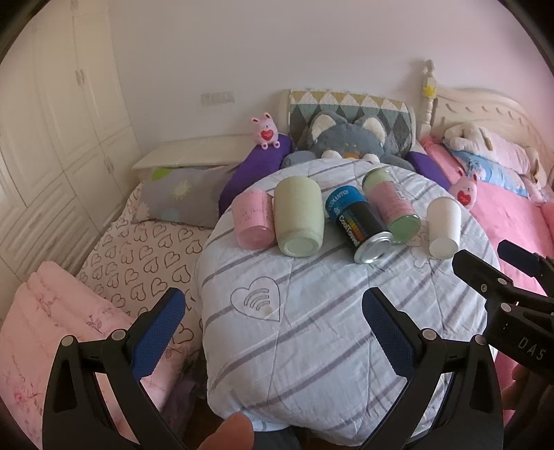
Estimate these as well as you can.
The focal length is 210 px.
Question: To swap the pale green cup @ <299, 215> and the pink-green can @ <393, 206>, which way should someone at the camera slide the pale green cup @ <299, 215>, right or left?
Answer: right

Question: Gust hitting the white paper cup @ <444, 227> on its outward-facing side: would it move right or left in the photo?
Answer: left

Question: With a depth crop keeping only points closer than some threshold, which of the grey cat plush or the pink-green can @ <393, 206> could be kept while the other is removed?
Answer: the pink-green can

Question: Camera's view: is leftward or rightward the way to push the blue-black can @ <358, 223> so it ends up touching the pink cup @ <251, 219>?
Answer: leftward

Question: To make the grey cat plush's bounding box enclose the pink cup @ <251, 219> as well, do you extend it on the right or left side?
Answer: left

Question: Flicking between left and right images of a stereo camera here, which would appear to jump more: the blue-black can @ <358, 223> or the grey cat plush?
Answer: the blue-black can

